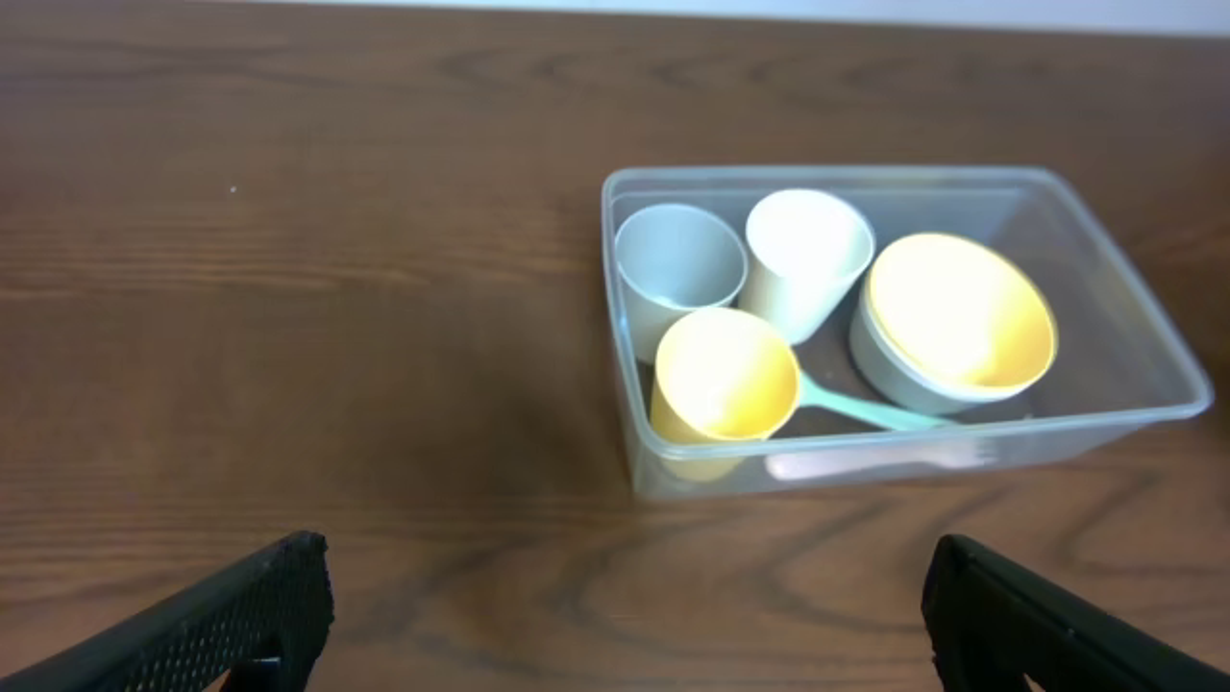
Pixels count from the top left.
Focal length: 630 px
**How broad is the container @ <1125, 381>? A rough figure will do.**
0.20 meters

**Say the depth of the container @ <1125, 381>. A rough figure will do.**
0.36 meters

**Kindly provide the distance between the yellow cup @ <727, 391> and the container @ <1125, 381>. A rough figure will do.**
0.24 meters

